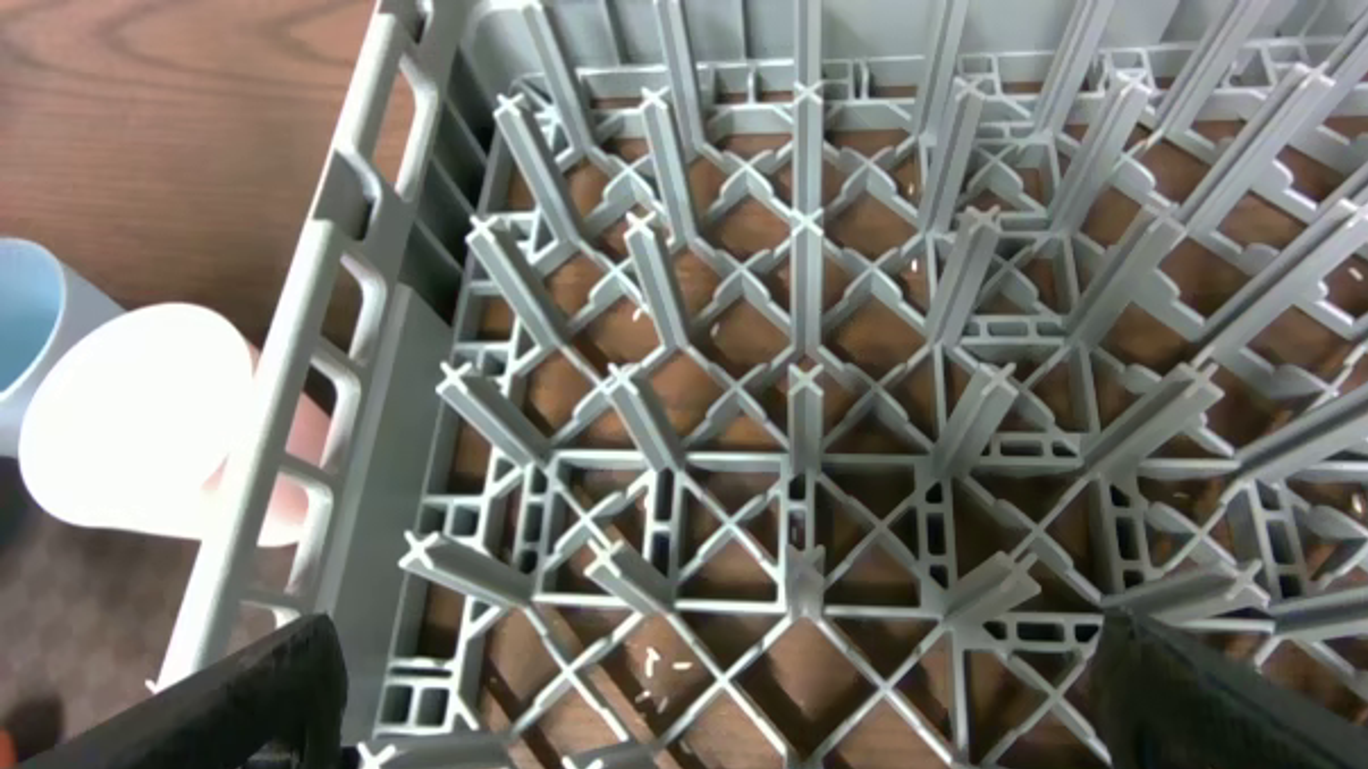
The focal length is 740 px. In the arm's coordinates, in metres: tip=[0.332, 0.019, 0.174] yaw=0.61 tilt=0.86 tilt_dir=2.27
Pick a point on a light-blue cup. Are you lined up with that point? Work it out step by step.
Light-blue cup: pixel (41, 284)
Going straight down, the gripper lands at: (774, 716)
Offset right in the image ≈ -0.269 m
Offset up in the image ≈ 0.147 m
Image right, in the arm's axes = (cos(yaw), sin(yaw)) = (cos(0.61), sin(0.61)) = (0.820, 0.573)
Image up, in the arm's axes = (-sin(yaw), cos(yaw)) = (-0.573, 0.820)
Move = offset right · image right + offset up · image up = -0.269 · (0.820, 0.573) + 0.147 · (-0.573, 0.820) = (-0.305, -0.034) m
New position = tip + move = (0.332, 0.019) + (-0.305, -0.034) = (0.027, -0.015) m
Length of the move = √((-0.305)² + (-0.034)²) = 0.307 m
Lined up (within 0.02 m)? 0.307 ≥ 0.02, so no
